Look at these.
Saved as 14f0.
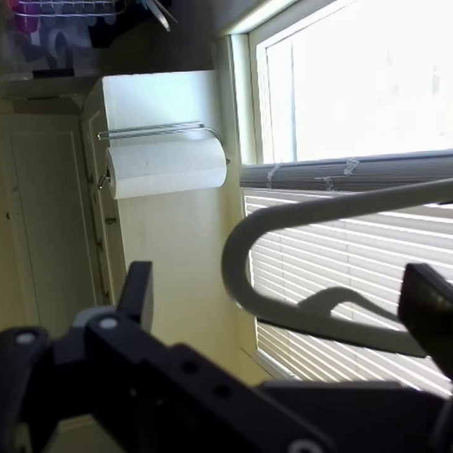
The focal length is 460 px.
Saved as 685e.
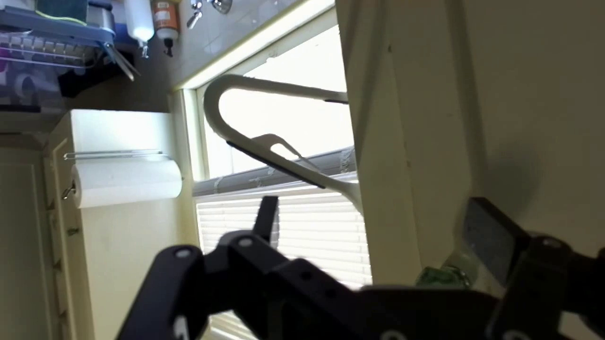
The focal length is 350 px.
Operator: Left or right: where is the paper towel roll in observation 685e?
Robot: Left.
